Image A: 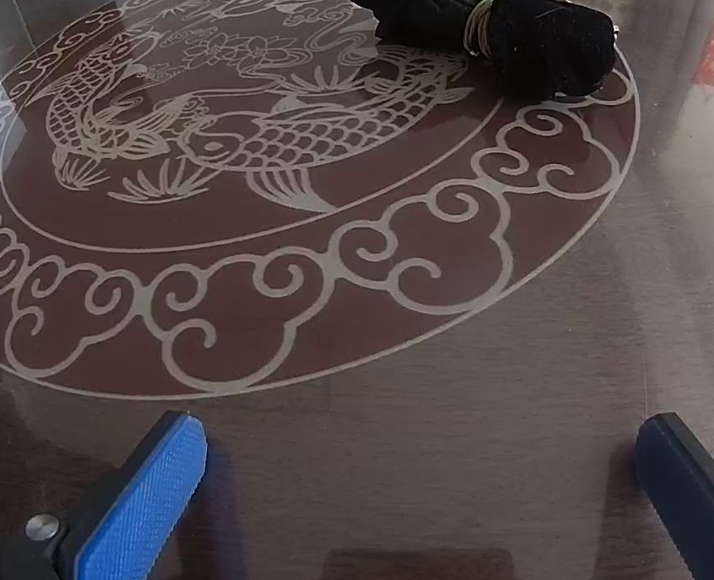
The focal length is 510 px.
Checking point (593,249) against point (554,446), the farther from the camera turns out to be point (593,249).
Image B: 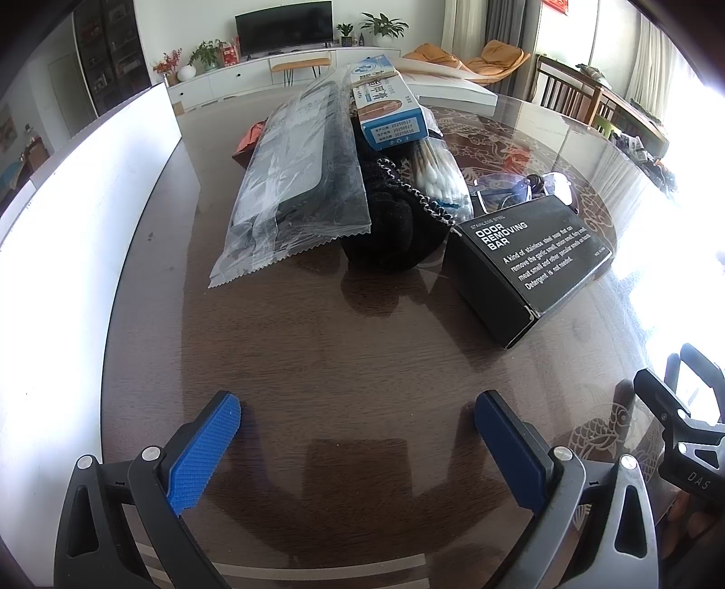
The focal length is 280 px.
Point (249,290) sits 14.7 cm from the camera.
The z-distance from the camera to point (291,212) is 14.0 cm.
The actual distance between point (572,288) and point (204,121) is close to 50.2 cm.
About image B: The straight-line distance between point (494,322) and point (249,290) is 12.9 cm.
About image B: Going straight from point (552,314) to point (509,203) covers 9.2 cm.
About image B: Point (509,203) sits 17.5 cm from the camera.
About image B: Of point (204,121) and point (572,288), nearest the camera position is point (572,288).
